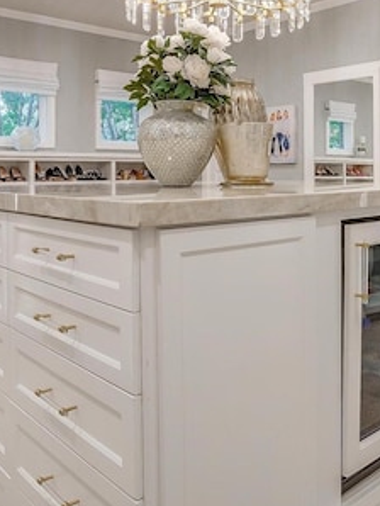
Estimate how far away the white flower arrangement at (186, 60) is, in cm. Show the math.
Opposite edges: (124, 86), (232, 86)
Actual size ≈ 32.9 cm
Size in the image = 232 - 124 = 108 px
Focal length ≈ 550 px
Depth = focal length * actual size / size in the image = 550 * 32.9 / 108 = 167.5 cm
